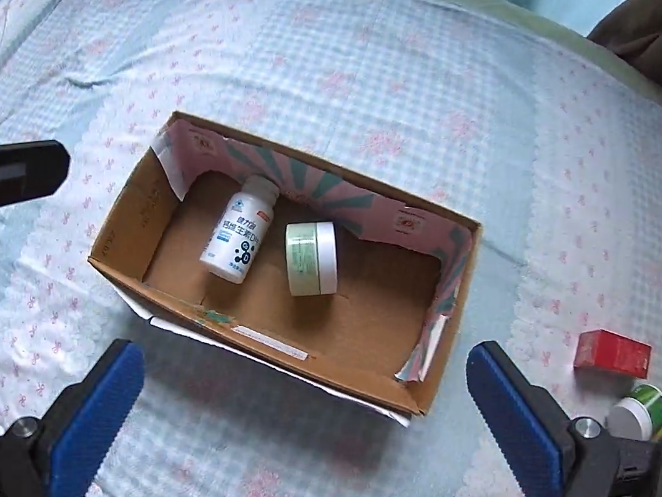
Question: Locate a red box and estimate the distance from the camera (cm). Not visible? Then just say "n/a".
Answer: column 612, row 352, 30.3 cm

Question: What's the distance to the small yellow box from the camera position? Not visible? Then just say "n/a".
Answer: n/a

Question: Report the depth value at the white lid seen at column 328, row 259. Not visible? Then just say "n/a".
Answer: The white lid seen at column 328, row 259 has a depth from the camera of 33.1 cm.

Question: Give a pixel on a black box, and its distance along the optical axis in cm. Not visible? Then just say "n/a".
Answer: n/a

Question: Does the photo show a white pill bottle? True or false?
Answer: True

Question: At which pixel can you see the open cardboard box, and how far away, in cm? Not visible? Then just say "n/a".
Answer: column 127, row 216, 34.4 cm

